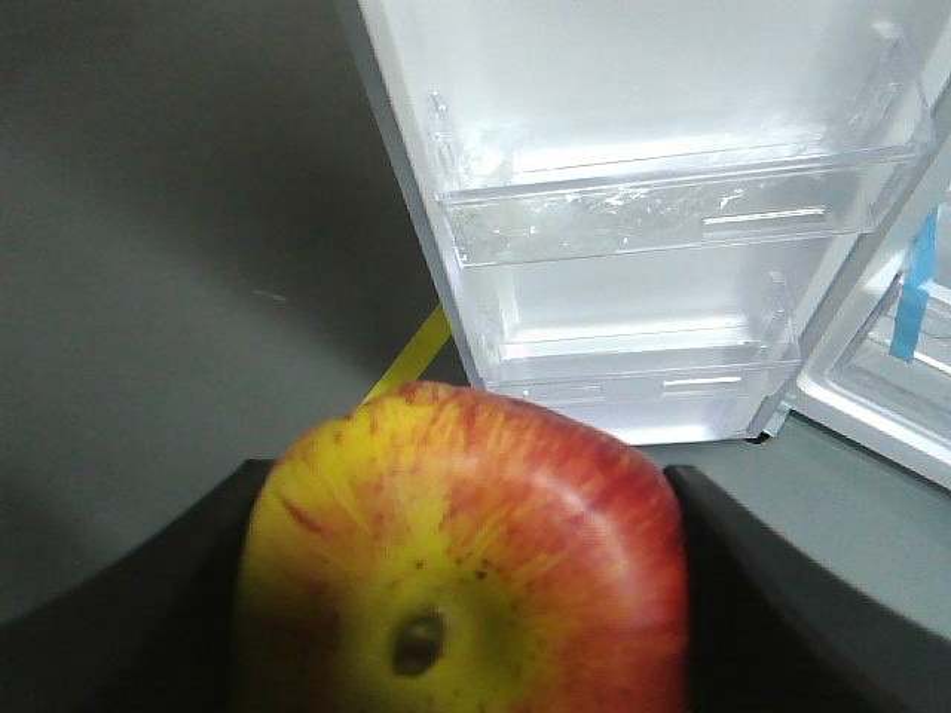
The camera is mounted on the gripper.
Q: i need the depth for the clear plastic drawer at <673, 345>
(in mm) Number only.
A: 729
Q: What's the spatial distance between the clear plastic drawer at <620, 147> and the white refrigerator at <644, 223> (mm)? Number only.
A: 65
